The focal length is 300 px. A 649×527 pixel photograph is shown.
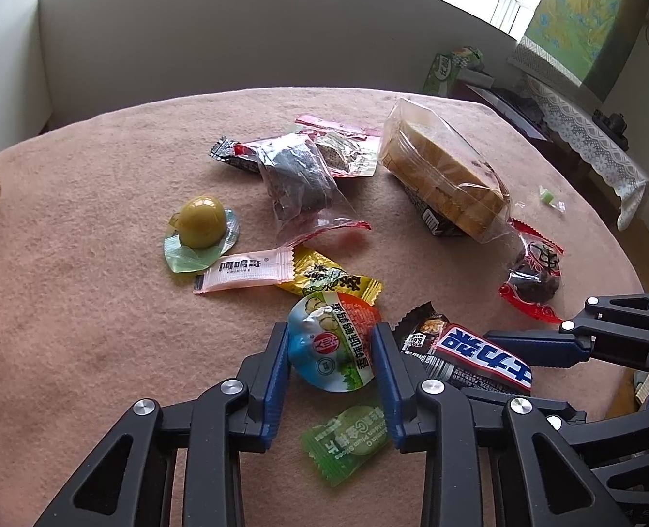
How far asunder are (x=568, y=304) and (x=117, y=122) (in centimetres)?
41.5

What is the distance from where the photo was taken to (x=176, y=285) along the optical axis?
13.1 cm

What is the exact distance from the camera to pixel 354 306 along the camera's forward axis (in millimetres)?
122

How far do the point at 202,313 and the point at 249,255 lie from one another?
37 mm

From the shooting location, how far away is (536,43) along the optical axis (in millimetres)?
730

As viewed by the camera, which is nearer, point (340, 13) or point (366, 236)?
point (366, 236)

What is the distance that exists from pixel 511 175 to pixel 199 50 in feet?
2.23

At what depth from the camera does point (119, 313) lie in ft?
0.38

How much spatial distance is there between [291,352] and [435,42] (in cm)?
100.1

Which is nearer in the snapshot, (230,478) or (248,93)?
(230,478)

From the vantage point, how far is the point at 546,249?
6.27 inches

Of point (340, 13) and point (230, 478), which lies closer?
point (230, 478)

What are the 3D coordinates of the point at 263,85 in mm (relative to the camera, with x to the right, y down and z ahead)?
(-163, -460, 662)

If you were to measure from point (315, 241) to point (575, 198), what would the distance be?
36.8cm

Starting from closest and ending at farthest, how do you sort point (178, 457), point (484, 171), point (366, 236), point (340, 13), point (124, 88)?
point (178, 457), point (484, 171), point (366, 236), point (124, 88), point (340, 13)

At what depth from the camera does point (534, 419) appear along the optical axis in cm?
5.7

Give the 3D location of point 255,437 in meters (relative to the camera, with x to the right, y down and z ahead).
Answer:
(-0.018, 0.046, 0.067)

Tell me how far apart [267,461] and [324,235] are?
0.12 metres

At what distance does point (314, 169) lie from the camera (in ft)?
0.51

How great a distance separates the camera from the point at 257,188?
0.18 metres

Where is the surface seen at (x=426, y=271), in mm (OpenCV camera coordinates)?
(58, 5, 164)

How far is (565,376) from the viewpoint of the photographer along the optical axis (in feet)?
0.44

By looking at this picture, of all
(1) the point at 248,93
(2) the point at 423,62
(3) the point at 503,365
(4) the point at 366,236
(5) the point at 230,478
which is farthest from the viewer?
(2) the point at 423,62
